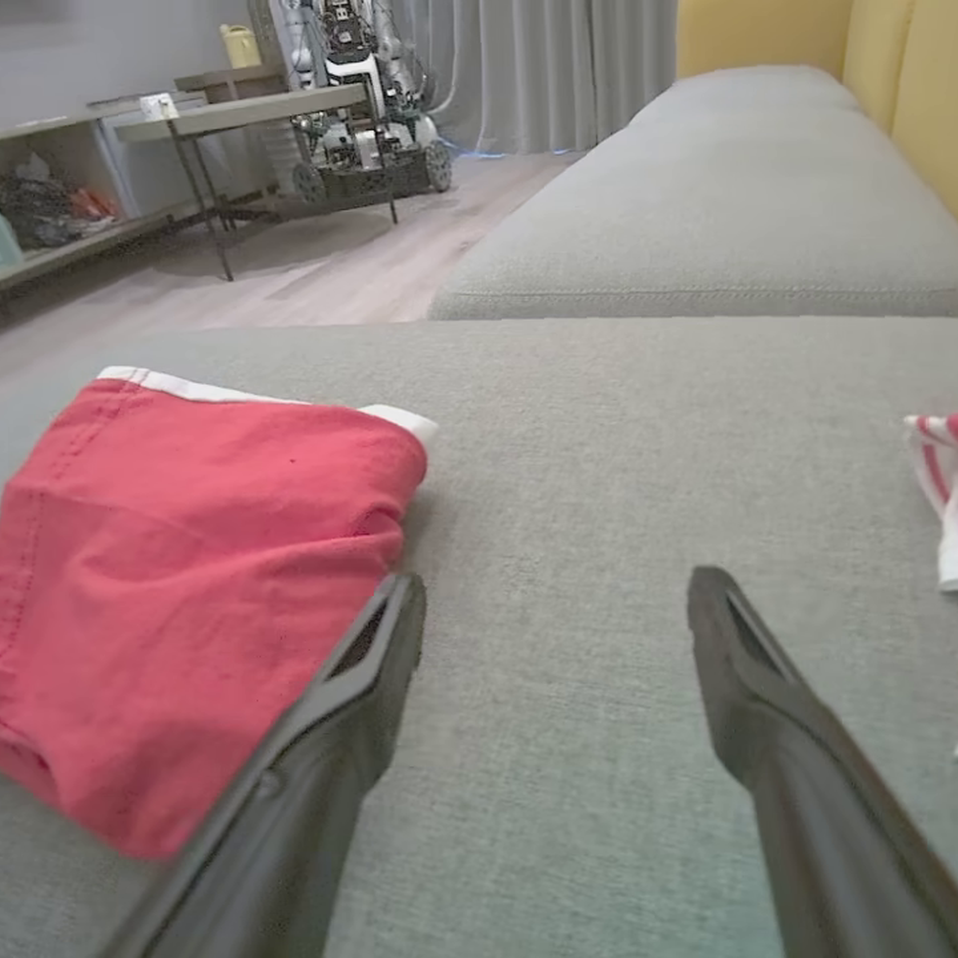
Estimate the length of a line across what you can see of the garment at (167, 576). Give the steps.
True size ~ 14.5 cm
Edges: (36, 794), (274, 400)
Size in pixels = sqrt((274 - 36)**2 + (794 - 400)**2) = 460 px
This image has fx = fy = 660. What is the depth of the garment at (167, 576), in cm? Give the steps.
Depth = focal length * true size / size in pixels = 660 * 14.5 / 460 = 20.8 cm
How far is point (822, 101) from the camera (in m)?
1.308
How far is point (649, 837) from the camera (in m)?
0.167
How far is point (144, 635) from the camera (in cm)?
18.4
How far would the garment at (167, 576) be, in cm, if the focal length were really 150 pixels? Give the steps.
Depth = focal length * true size / size in pixels = 150 * 14.5 / 460 = 4.7 cm
